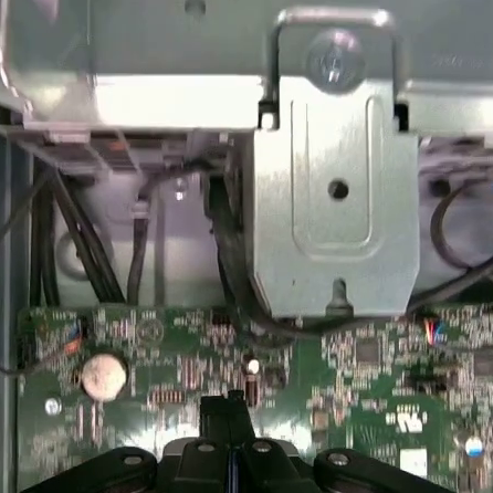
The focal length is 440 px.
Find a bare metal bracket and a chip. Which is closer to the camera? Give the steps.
Bare metal bracket: pixel (332, 166), depth ≈ 12.4 cm
Chip: pixel (367, 352), depth ≈ 20.7 cm
Comparison: 12.4 < 20.7
Closer: bare metal bracket
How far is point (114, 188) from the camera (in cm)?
21.8
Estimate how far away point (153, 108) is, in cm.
12.5
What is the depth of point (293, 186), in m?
0.124
